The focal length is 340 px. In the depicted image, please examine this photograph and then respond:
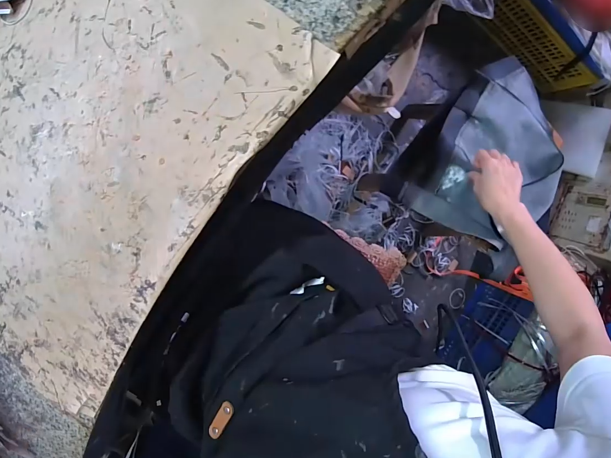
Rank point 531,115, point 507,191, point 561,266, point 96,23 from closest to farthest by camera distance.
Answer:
point 96,23 < point 561,266 < point 507,191 < point 531,115

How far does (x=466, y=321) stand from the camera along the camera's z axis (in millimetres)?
1002

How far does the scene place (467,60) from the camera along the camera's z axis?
987 millimetres

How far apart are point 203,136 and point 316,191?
67.2cm

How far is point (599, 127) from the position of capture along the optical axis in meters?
0.757

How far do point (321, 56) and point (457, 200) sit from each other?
39.5 centimetres

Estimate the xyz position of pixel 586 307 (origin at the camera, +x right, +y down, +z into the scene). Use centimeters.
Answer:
(29.8, 9.3, 26.9)

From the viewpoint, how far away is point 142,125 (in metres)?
0.250

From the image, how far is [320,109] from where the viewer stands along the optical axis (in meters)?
0.354

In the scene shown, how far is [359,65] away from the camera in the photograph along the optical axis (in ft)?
1.060

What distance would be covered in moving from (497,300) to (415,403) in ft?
3.069

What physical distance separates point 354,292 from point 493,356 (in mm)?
722

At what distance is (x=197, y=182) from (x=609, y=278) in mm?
933

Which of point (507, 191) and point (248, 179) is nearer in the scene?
point (248, 179)

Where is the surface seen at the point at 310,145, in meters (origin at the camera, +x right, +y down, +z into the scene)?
(0.012, -0.215, 0.862)

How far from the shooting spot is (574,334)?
0.267 m

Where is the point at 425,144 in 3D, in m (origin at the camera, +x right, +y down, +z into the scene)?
(0.217, -0.155, 0.584)

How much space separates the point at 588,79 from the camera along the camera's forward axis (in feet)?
2.374

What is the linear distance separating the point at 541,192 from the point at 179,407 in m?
0.680

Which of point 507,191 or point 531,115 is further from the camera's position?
point 531,115

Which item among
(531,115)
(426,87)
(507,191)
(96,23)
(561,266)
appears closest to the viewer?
(96,23)

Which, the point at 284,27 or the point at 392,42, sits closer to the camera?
the point at 284,27

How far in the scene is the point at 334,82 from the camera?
1.062ft
